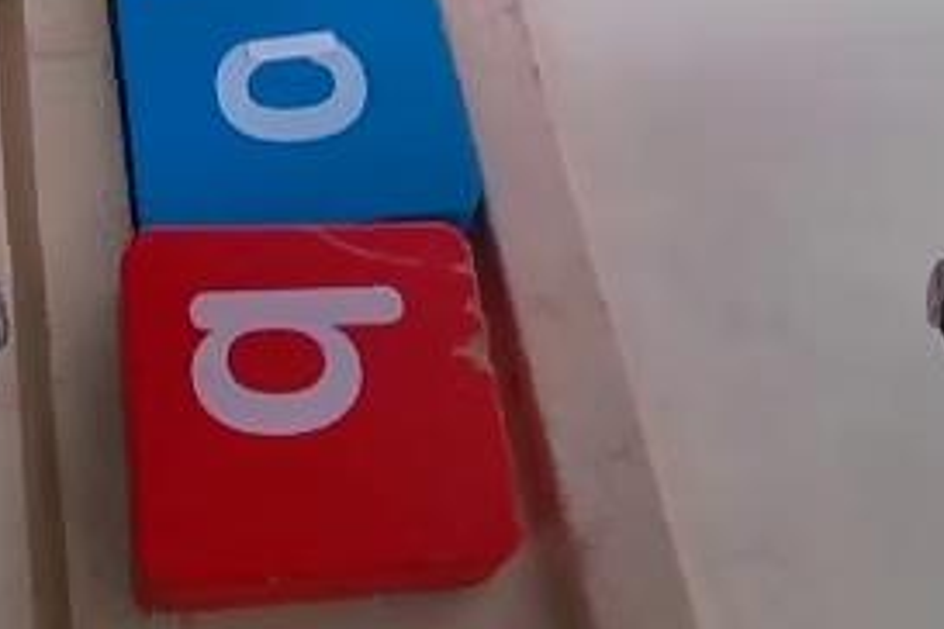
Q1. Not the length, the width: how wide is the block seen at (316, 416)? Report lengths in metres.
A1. 0.029

